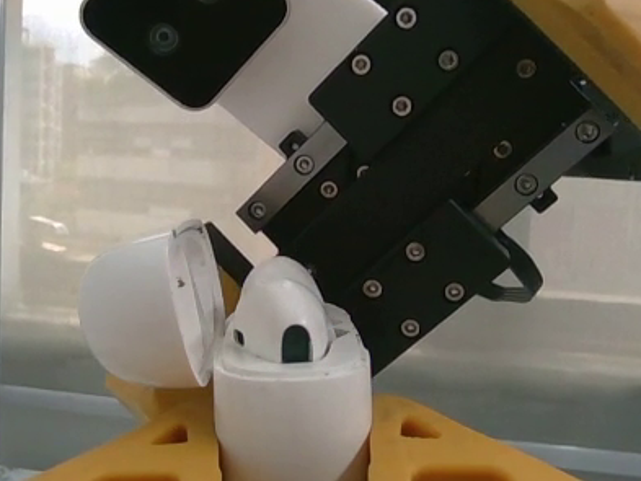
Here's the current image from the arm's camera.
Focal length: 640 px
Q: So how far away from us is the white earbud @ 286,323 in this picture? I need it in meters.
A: 0.079 m
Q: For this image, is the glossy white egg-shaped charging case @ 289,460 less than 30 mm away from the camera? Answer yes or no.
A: no
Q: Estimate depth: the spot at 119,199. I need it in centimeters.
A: 85.7 cm
